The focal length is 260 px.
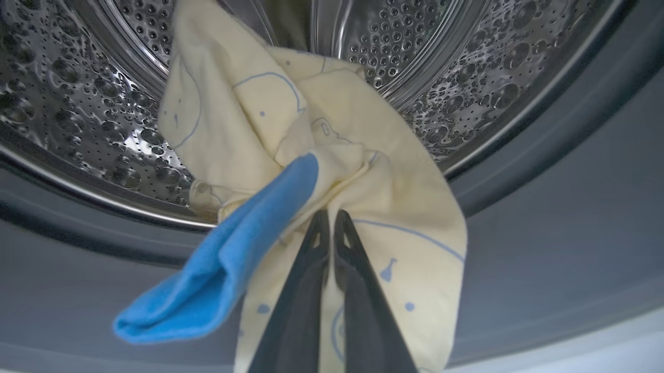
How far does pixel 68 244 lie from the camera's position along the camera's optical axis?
0.127m

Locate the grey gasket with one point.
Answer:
(545, 207)

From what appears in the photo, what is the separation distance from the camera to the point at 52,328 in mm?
101

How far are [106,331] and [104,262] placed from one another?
0.124 feet

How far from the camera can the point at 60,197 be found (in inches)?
5.49

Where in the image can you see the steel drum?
[77, 103]

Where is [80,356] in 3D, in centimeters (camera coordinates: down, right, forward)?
(7.8, -10.9, 10.4)

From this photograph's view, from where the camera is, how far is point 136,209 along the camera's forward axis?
16.2cm

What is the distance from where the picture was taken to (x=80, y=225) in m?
0.137

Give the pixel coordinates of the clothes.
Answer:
[362, 134]

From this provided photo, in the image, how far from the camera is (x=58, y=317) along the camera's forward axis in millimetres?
104

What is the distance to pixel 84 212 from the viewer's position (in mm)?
143

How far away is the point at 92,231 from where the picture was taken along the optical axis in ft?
0.456

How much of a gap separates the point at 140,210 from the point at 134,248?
0.028 meters

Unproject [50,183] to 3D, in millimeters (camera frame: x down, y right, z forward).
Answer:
(2, -161, 139)
